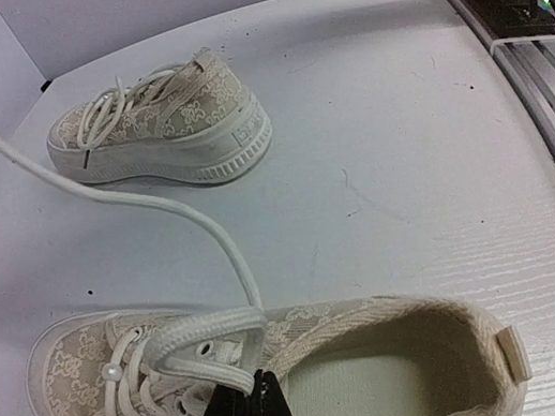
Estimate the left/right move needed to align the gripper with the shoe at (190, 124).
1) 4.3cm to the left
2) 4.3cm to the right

1

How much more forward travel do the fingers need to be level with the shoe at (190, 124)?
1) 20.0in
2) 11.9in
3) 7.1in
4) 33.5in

3

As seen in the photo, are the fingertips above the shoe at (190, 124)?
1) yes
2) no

2

